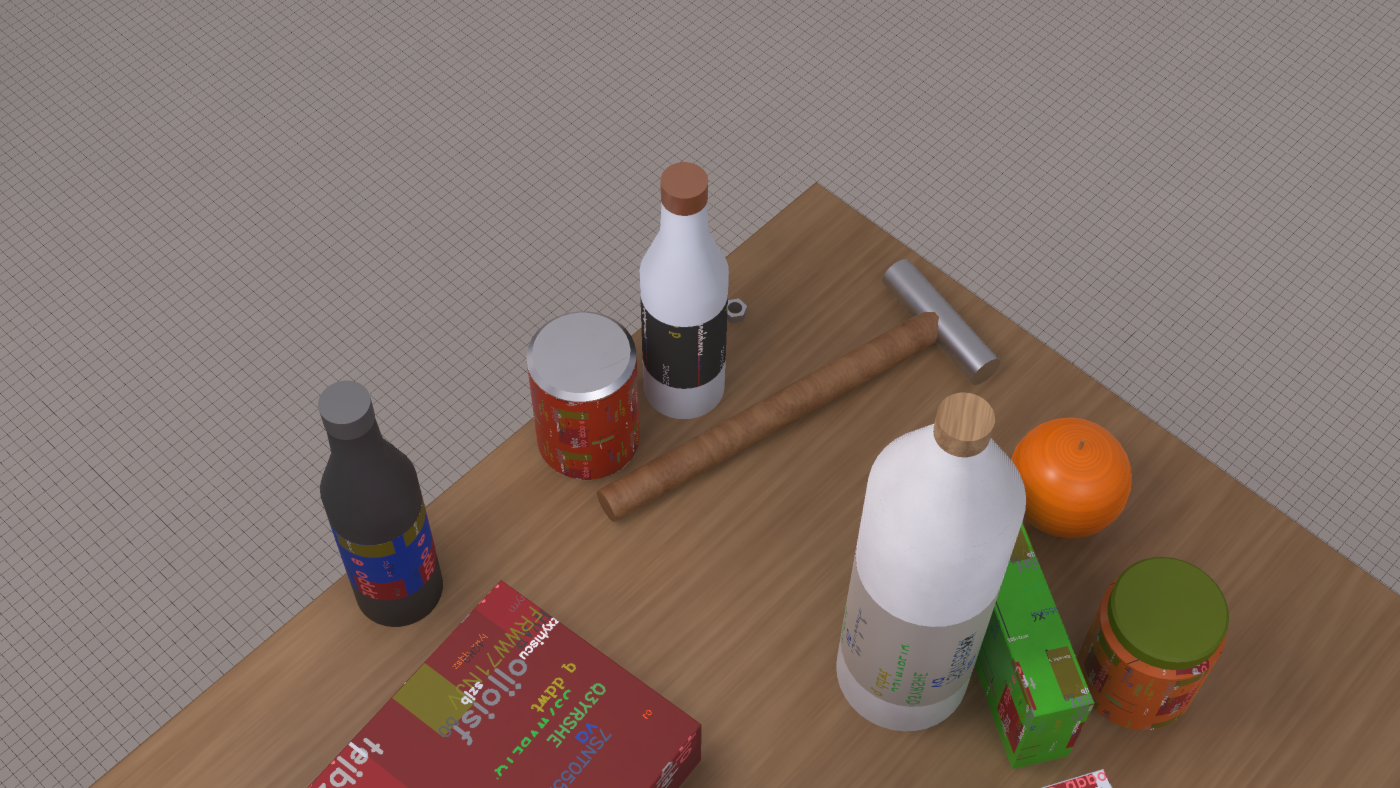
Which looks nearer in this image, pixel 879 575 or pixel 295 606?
pixel 879 575

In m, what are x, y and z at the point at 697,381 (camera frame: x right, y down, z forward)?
(-0.002, -0.009, 1.224)

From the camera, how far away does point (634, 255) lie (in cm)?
231.5

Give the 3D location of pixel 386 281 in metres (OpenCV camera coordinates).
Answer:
(-0.415, -0.149, 2.287)

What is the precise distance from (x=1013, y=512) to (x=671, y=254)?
306 millimetres

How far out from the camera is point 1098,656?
1094 millimetres

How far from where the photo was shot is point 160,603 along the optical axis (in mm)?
2023

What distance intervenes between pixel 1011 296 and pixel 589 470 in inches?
46.71

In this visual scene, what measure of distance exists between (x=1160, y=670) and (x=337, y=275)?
148.6 cm

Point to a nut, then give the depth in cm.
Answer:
[738,306], 131.4 cm

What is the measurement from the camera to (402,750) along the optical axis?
3.464 ft

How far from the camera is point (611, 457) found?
47.69 inches

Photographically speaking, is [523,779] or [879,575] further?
[523,779]

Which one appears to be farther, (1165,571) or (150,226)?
(150,226)

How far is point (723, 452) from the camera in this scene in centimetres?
122.4

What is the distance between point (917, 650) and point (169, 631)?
1233 mm

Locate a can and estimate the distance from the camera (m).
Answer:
(584, 394), 1.142 m

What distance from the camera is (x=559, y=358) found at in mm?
1157

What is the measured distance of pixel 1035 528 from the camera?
3.984ft
